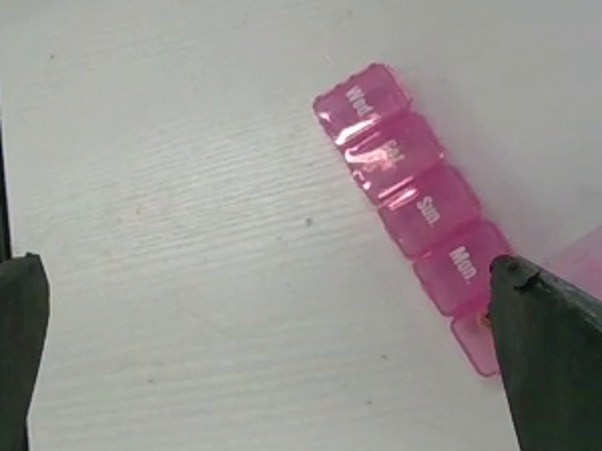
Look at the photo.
> Estimate the camera's range to pixel (153, 335). I need it in m.
0.368
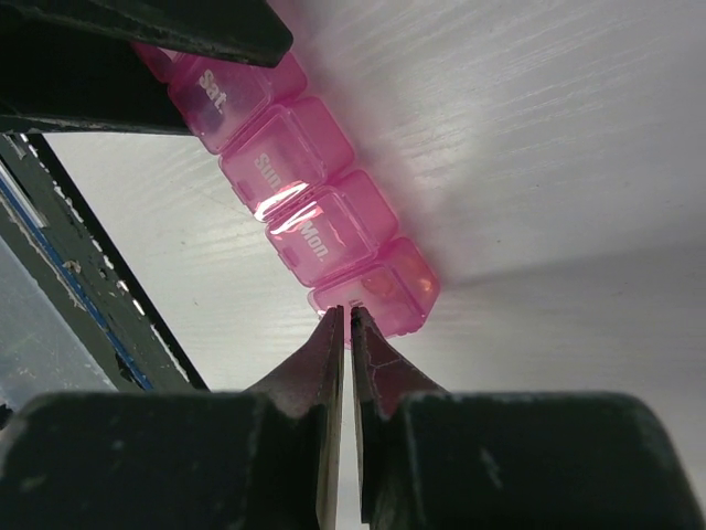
> Estimate the camera's range to pixel (674, 278). I need it in m.
0.120
